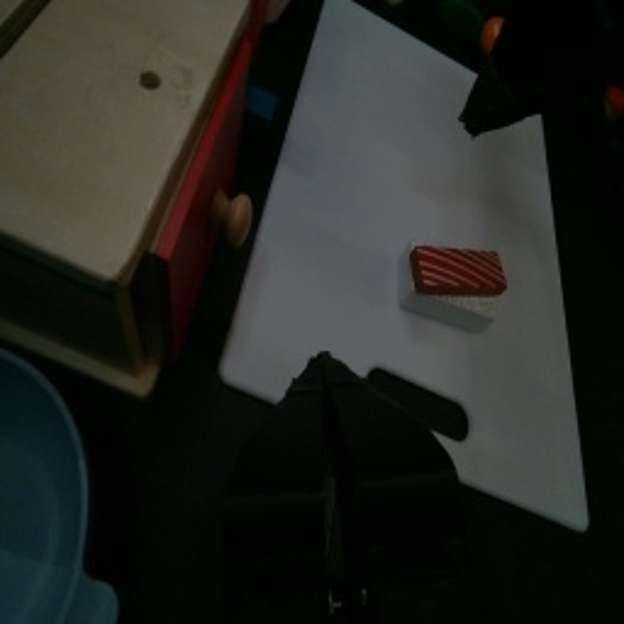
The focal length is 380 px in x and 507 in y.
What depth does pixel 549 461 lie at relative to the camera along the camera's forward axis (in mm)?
271

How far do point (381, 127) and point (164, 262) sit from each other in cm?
25.5

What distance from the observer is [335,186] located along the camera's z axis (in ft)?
1.000

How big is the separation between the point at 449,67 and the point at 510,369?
0.835 ft

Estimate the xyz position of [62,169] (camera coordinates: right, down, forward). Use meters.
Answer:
(-0.089, -0.039, 0.133)

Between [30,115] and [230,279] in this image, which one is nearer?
[30,115]

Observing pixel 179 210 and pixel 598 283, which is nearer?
pixel 179 210

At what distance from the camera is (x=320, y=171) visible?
30.6 centimetres

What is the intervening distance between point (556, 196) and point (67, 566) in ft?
1.485

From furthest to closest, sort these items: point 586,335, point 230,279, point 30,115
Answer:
1. point 586,335
2. point 230,279
3. point 30,115

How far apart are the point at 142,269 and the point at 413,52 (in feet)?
1.155

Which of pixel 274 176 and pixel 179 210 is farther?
pixel 274 176

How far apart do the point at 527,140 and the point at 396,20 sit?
0.556 feet

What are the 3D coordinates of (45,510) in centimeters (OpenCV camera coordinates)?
(-13.0, 7.1, 18.2)

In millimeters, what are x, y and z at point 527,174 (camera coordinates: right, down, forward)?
(213, -105, 377)

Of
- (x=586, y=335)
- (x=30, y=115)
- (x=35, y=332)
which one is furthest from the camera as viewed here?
(x=586, y=335)

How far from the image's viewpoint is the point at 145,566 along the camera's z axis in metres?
0.191

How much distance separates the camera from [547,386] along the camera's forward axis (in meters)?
0.294

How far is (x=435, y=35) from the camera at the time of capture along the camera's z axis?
42.1 cm

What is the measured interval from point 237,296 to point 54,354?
10.5 cm

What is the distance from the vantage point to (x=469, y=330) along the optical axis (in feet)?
0.935

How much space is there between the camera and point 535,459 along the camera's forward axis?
0.269 metres

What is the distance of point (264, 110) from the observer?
31.6cm
